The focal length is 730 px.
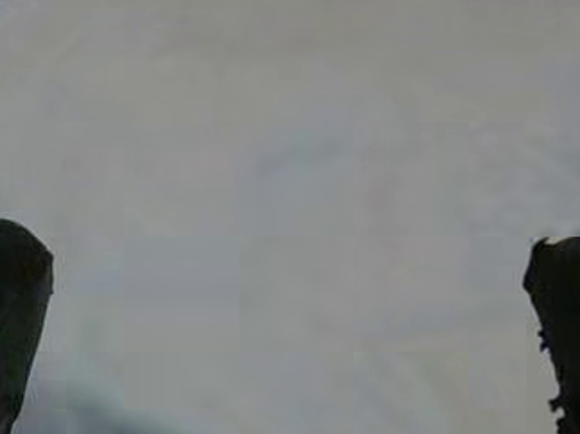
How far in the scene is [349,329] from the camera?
318 mm

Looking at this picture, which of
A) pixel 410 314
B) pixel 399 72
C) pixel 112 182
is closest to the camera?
pixel 410 314

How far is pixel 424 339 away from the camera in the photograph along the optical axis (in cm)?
31.5

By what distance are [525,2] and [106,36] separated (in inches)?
12.05

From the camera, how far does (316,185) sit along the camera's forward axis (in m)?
0.39

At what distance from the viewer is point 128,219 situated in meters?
0.37

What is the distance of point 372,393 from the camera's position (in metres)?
0.29

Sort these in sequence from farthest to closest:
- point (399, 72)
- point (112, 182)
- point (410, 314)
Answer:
point (399, 72) > point (112, 182) > point (410, 314)

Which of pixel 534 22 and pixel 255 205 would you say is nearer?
pixel 255 205

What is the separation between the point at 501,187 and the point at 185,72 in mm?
209

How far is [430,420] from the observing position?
28.7 cm

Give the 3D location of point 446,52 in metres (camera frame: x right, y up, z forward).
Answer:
(0.103, 0.109, 0.488)

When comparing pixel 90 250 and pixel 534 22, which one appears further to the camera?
pixel 534 22

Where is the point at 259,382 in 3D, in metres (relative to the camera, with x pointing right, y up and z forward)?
(-0.013, -0.067, 0.299)

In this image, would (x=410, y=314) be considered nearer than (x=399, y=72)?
Yes

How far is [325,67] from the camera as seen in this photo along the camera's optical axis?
0.47 metres

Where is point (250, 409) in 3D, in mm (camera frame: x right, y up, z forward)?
(-16, -76, 290)

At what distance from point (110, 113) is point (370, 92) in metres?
0.16

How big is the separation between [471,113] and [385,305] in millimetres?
162

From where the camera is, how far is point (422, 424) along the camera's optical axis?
0.28 meters

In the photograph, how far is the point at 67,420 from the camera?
303 mm

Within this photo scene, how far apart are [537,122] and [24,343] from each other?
39.0cm

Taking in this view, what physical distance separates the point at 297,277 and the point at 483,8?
11.82 inches
